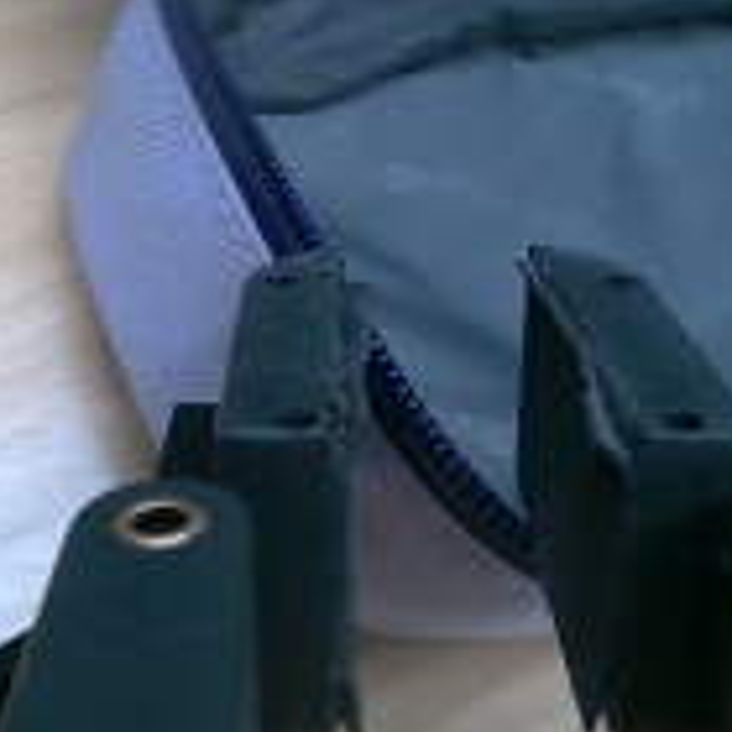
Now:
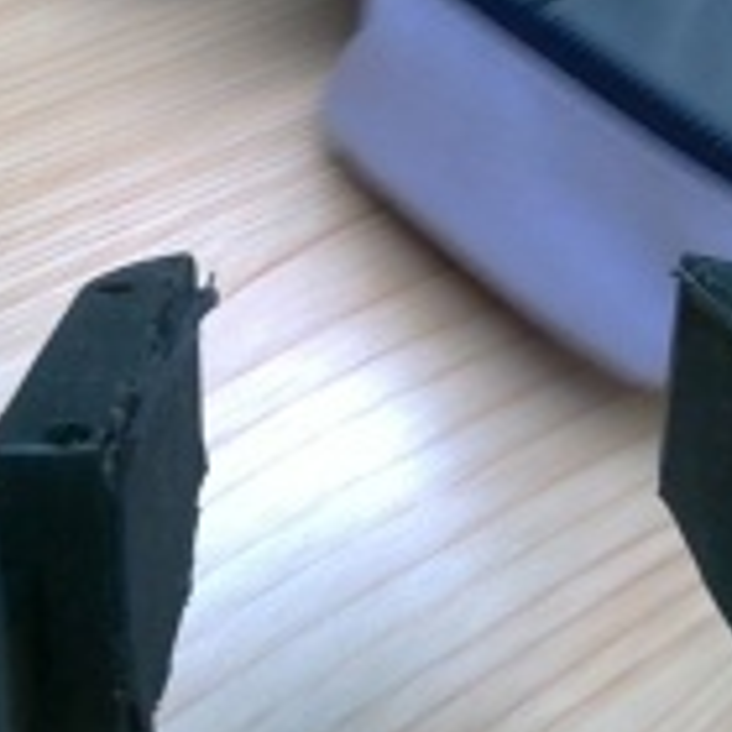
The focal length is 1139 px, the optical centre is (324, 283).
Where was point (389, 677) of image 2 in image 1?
hidden
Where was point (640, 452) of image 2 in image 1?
out of view
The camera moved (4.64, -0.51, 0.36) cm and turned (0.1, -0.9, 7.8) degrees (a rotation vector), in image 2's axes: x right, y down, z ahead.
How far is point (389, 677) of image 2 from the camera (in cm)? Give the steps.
Same point in image 1: hidden, so can't triangulate
Depth by eye ≈ 13.9 cm
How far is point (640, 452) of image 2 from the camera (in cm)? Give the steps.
Same point in image 1: out of view, so can't triangulate
Depth by eye ≈ 16.4 cm
